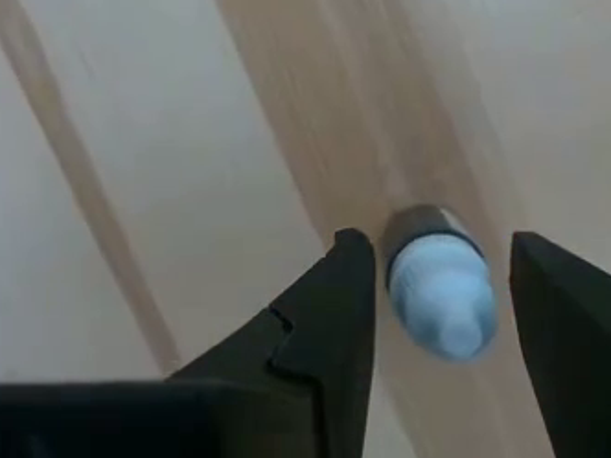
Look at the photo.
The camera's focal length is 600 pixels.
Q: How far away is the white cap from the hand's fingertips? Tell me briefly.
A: Around 1.1 centimetres to the white cap.
